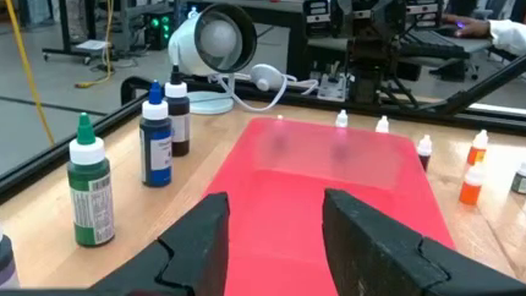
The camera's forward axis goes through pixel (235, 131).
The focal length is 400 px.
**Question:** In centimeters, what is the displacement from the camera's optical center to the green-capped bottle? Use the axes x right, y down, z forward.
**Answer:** (-11.8, 2.6, 31.9)

